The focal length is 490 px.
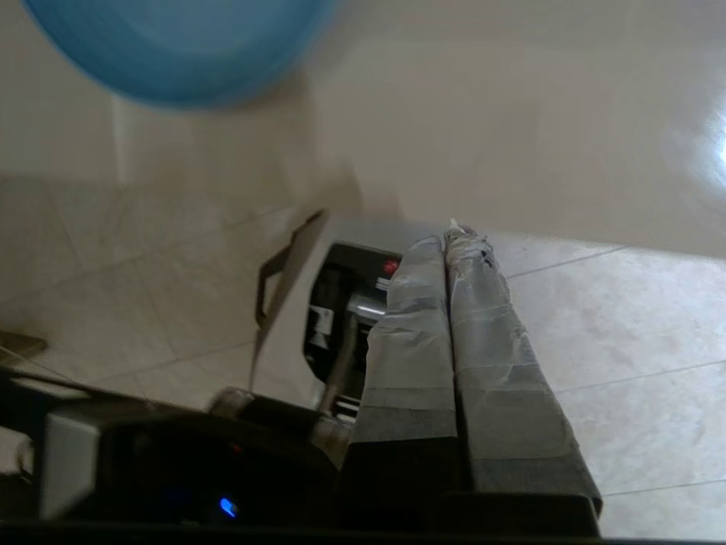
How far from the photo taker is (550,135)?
238 mm

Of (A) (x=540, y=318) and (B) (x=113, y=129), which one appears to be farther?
(A) (x=540, y=318)

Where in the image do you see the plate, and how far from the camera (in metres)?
[175,45], 0.278 metres

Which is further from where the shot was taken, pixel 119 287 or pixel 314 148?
pixel 119 287

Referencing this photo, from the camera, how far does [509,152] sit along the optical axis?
0.246m

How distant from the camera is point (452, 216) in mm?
264

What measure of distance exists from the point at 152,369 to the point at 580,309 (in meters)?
1.296

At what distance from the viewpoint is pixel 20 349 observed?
164.1 cm

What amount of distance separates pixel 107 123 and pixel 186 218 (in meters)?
1.134

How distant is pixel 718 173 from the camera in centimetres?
22.1

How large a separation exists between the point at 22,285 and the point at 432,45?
181.7 centimetres

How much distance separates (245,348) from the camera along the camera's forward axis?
1.463 meters

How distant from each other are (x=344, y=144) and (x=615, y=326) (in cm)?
108.7

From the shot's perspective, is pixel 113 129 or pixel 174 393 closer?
pixel 113 129

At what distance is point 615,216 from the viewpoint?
0.240 m

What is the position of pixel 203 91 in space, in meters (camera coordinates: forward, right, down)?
(0.276, -0.086, -0.099)

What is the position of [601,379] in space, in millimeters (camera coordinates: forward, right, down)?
(1184, 607, 272)

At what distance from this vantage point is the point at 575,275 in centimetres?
112.7
